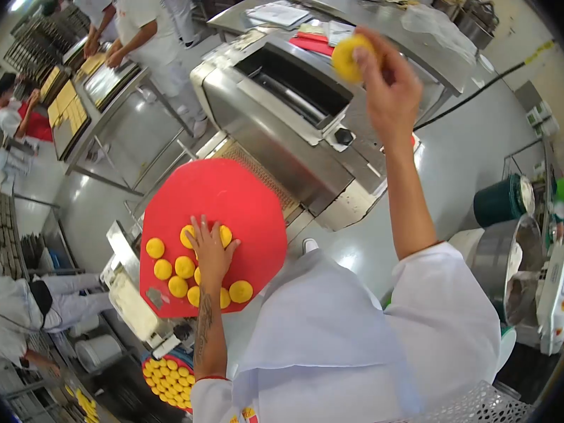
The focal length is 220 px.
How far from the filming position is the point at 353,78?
197 millimetres

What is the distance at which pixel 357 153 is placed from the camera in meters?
0.47

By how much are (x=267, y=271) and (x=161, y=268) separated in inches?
11.46

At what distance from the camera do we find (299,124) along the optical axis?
0.47 m

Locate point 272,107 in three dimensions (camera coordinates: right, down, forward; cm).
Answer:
(-2.1, -24.8, 47.5)

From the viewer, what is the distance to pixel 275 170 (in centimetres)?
67.2

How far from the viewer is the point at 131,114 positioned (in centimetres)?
155.7

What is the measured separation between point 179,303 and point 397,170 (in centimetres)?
60.0

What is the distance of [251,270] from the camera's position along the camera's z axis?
19.48 inches

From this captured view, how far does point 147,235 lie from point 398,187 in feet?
2.11

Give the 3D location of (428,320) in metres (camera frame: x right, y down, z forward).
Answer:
(0.187, 0.138, 0.201)

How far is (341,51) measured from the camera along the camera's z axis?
0.19 m

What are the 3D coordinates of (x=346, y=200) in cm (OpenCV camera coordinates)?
(14.4, -2.5, 46.8)

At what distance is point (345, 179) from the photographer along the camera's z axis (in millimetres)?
469

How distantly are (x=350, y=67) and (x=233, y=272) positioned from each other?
464mm

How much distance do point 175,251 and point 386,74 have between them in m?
0.57

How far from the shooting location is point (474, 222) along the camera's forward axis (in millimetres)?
1331
